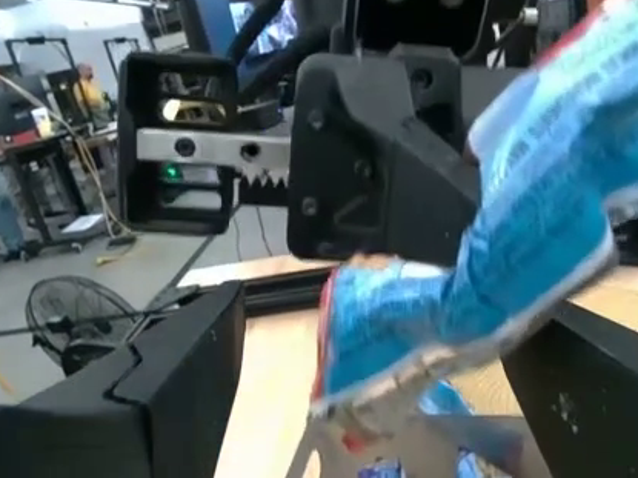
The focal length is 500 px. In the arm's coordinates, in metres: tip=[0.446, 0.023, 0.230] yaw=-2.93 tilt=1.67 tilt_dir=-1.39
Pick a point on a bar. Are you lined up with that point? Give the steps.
Bar: at (385, 315)
Going straight down, the gripper lands at: (365, 292)
Offset right in the picture ≈ 0.002 m
Offset up in the picture ≈ -0.023 m
Picture right, in the arm's axes = (cos(yaw), sin(yaw)) = (cos(-2.93), sin(-2.93)) = (-0.978, -0.210)
Picture up, in the arm's axes = (-sin(yaw), cos(yaw)) = (0.210, -0.978)
Move = offset right · picture right + offset up · picture up = 0.002 · (-0.978, -0.210) + (-0.023) · (0.210, -0.978) = (-0.007, 0.022) m
New position = tip + move = (0.446, 0.023) + (-0.007, 0.022) = (0.439, 0.045) m
Distance to move = √((-0.007)² + 0.022²) = 0.023 m
Lined up (within 0.02 m)? 0.023 ≥ 0.02, so no
